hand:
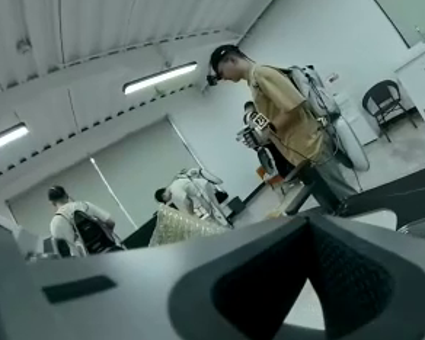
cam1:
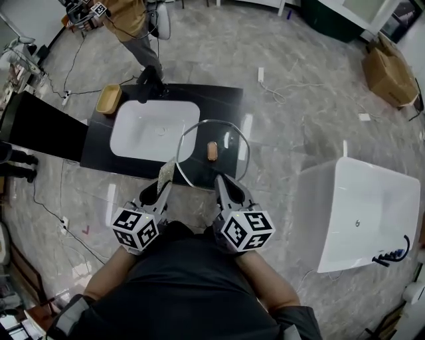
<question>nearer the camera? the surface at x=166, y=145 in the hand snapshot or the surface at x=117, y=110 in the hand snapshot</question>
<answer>surface at x=117, y=110 in the hand snapshot</answer>
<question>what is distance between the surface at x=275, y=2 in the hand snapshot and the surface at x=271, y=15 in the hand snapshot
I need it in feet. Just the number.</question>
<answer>0.8</answer>
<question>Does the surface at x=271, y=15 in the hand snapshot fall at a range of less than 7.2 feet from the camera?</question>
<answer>Nope</answer>
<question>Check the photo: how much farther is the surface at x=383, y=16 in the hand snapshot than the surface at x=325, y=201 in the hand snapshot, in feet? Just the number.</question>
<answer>3.8</answer>
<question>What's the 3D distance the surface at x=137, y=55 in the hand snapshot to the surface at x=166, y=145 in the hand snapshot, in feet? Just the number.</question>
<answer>8.4</answer>
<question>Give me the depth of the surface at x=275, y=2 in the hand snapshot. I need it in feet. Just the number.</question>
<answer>9.3</answer>
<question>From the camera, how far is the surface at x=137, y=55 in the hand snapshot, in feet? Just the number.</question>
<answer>9.2</answer>
